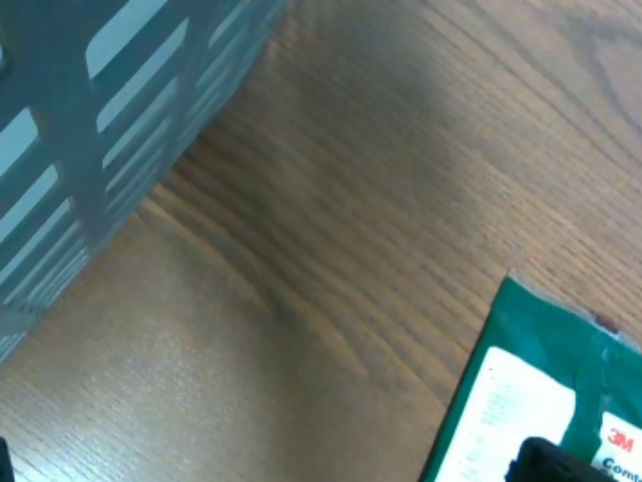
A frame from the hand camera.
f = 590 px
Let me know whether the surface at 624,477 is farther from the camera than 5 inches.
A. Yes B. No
A
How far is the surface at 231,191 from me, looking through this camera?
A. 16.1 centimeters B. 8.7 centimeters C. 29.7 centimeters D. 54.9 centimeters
C
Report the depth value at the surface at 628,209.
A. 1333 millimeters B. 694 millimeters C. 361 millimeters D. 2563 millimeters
C
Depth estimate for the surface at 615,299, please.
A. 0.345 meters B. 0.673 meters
A
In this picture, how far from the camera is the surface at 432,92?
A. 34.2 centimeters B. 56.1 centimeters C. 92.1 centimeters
A
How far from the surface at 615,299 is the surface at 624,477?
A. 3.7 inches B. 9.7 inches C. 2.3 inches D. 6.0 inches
A
